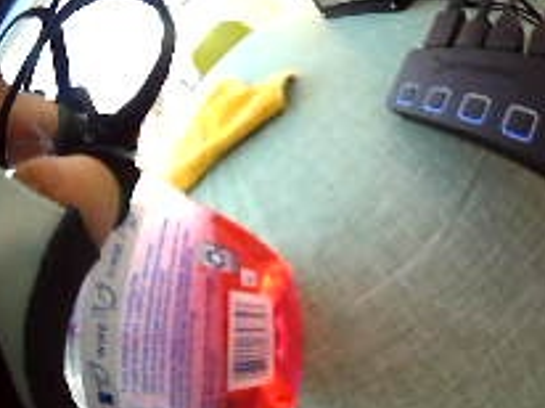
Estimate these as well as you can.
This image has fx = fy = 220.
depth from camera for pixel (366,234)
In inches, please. Its depth is about 3.9 in.
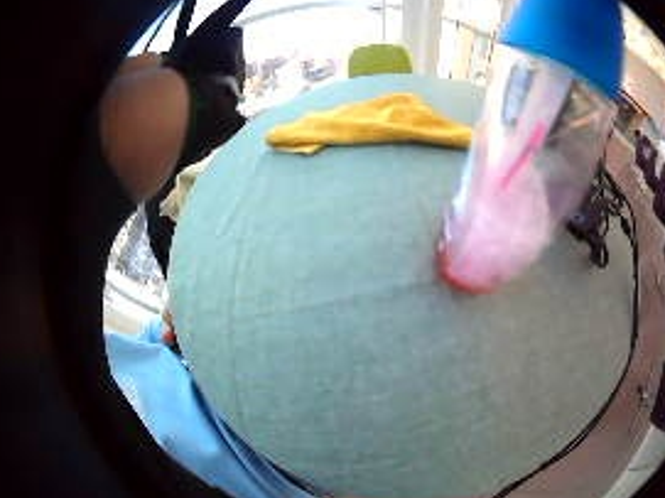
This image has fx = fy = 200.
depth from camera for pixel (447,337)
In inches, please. Its depth is about 4.6 in.
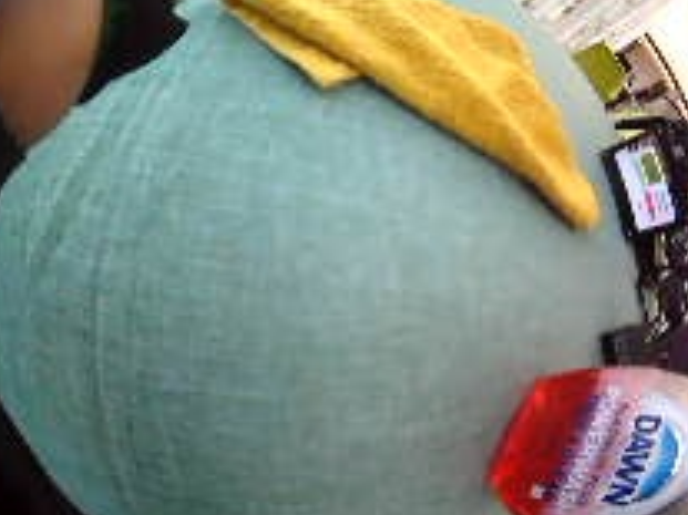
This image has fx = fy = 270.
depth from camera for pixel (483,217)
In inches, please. Its depth is about 5.6 in.
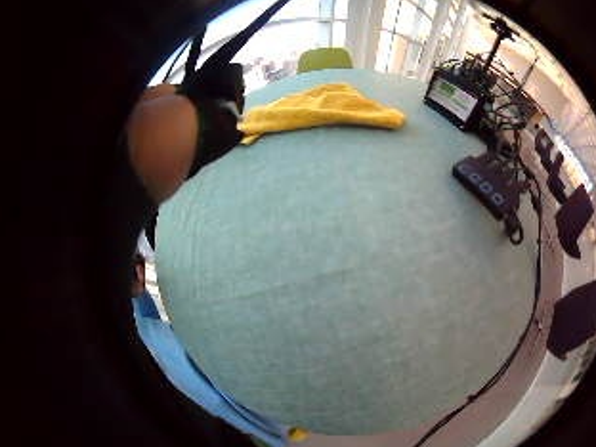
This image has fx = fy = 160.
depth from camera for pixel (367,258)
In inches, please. Its depth is about 4.7 in.
